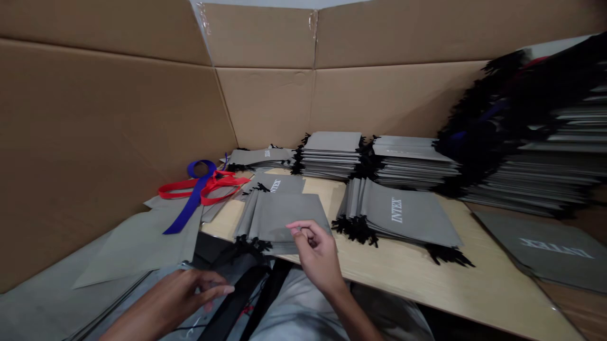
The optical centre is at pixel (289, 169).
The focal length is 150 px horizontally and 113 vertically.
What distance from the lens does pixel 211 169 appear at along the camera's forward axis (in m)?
0.531

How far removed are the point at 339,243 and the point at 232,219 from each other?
270 mm

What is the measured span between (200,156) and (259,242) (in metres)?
0.418

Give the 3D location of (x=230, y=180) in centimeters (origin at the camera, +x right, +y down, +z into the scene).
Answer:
(-20.8, 5.3, 52.5)

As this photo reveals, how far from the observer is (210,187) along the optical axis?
46.8 cm

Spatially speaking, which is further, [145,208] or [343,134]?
[343,134]

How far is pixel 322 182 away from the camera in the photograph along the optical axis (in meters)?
0.534

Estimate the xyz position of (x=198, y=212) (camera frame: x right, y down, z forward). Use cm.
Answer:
(-23.8, 15.2, 38.8)

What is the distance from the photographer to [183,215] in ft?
1.233

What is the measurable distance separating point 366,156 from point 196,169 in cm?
56.0

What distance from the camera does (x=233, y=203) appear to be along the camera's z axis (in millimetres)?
435

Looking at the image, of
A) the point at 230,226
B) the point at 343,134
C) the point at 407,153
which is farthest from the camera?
the point at 343,134

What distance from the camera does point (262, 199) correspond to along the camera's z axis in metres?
0.403

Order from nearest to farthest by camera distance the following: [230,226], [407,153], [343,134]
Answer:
[230,226] → [407,153] → [343,134]

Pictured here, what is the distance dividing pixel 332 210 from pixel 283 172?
0.877 feet

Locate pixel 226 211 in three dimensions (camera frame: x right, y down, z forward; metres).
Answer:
(-0.174, 0.155, 0.408)

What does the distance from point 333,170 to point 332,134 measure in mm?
200

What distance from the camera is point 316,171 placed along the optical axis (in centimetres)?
52.8

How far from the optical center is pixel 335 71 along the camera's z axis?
547 mm

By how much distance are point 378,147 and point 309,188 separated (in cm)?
29.5

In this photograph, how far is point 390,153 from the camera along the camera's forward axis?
1.487 ft

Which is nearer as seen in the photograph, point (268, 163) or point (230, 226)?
point (230, 226)
